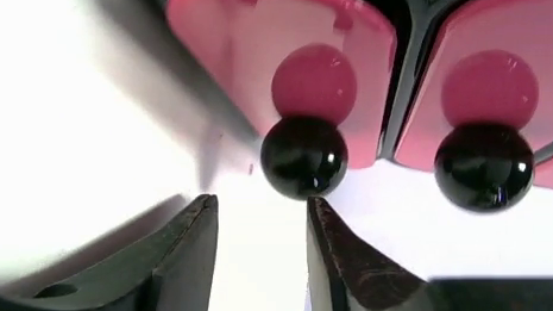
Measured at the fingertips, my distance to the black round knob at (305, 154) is 2.3 cm.
